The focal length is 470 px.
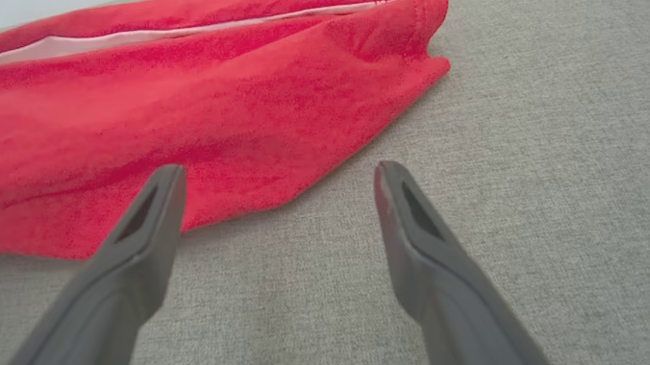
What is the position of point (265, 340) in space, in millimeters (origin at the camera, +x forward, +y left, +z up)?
(171, 21, -57)

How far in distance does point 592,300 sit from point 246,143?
0.463 feet

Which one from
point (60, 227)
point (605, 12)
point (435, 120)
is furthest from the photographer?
point (605, 12)

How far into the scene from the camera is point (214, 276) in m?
0.190

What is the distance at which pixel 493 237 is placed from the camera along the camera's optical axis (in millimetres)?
181

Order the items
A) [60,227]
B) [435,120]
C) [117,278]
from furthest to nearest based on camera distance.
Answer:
1. [435,120]
2. [60,227]
3. [117,278]

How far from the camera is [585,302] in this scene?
0.531ft

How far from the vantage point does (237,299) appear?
182 millimetres

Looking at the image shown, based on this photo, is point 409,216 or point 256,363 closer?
point 409,216

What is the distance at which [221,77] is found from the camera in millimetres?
201

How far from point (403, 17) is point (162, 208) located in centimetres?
17.5

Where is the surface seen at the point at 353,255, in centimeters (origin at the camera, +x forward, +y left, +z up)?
(18.6, -1.1, -2.8)

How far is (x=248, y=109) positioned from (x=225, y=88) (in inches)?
0.52

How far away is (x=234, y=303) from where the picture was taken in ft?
0.596

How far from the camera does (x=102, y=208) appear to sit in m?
0.199

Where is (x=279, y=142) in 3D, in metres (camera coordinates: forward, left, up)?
(0.204, 0.020, 0.018)

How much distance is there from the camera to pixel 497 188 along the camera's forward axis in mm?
194

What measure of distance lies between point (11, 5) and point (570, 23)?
689mm

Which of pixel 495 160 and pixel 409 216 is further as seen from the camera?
pixel 495 160

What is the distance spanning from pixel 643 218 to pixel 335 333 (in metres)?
0.120

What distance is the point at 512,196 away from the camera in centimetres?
19.1

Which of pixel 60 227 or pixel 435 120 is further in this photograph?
pixel 435 120

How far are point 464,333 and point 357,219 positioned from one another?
0.125 m
